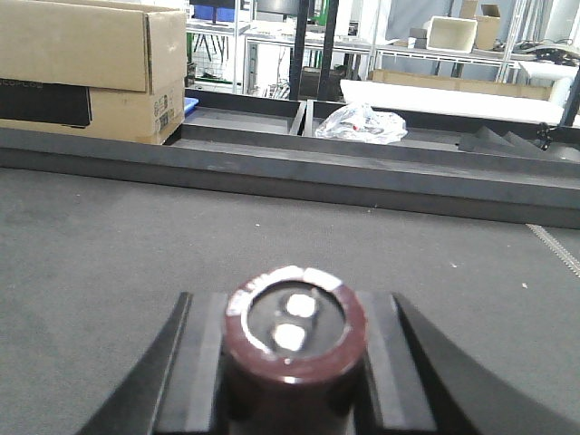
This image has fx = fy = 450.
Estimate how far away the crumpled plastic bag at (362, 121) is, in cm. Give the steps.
Real size ≈ 26.7 cm
Edges: (326, 118), (405, 126)
Apparent size = sqrt((405 - 326)^2 + (126 - 118)^2) = 79 px
Depth = focal length * real size / apparent size = 450 * 26.7 / 79 = 152.1 cm
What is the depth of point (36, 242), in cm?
61.4
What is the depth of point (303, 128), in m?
1.466
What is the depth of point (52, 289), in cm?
52.8
